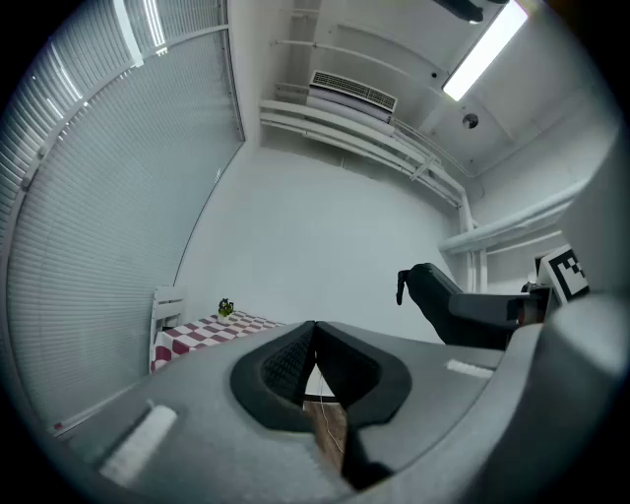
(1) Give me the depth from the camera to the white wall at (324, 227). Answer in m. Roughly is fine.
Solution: 1.5
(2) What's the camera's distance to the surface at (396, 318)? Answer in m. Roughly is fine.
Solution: 1.4
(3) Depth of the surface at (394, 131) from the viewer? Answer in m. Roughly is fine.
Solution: 1.3
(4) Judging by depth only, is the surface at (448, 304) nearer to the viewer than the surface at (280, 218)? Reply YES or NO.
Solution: YES.
